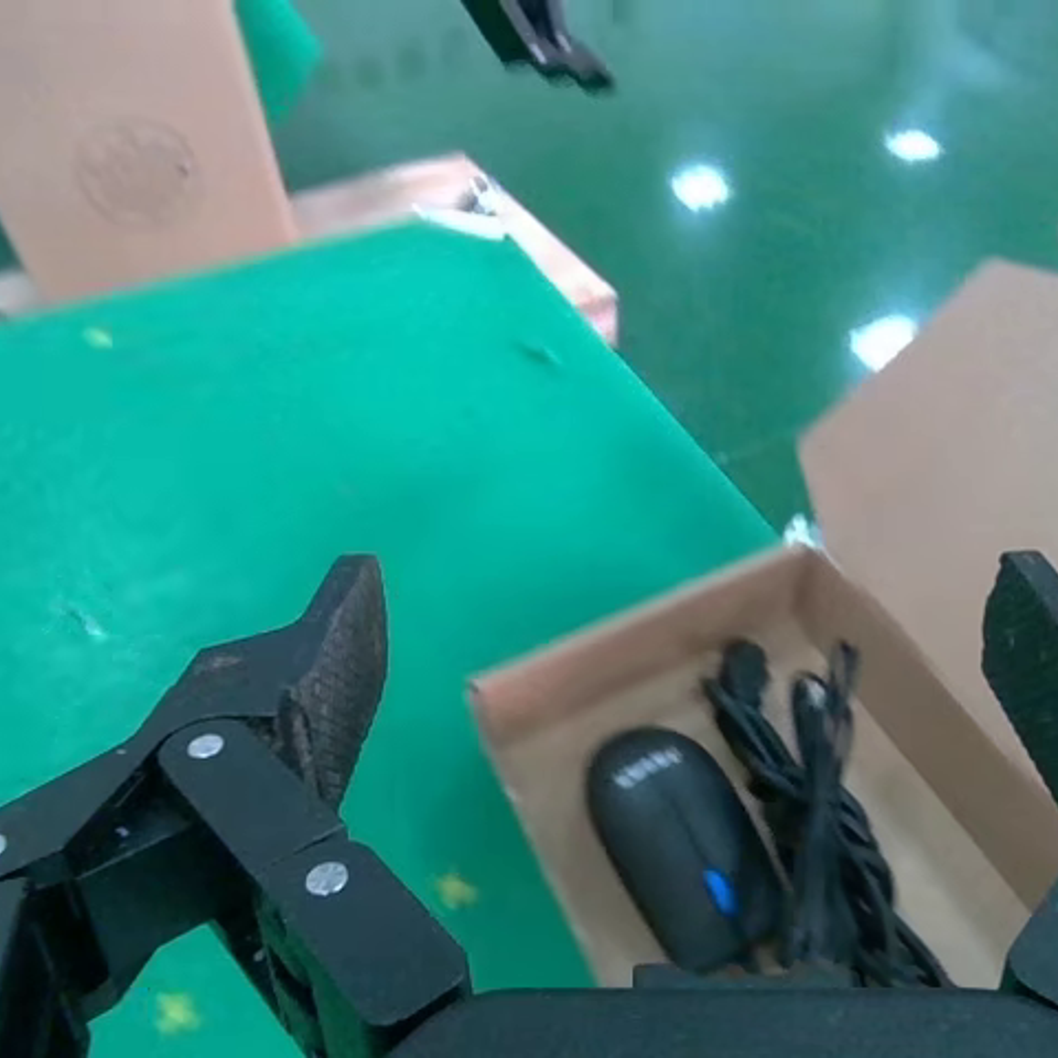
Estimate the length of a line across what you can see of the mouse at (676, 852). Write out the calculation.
True size ~ 5.8 cm
Edge pixels: (623, 882), (748, 813)
Size in pixels = sqrt((748 - 623)**2 + (882 - 813)**2) = 143 px
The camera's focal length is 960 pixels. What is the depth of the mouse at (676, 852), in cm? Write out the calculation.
Distance = focal length * true size / size in pixels = 960 * 5.8 / 143 = 38.9 cm
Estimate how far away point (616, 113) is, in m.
2.27
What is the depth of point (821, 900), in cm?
35.7
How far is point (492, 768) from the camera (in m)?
0.45
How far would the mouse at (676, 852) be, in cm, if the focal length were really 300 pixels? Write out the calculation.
Distance = focal length * true size / size in pixels = 300 * 5.8 / 143 = 12.2 cm
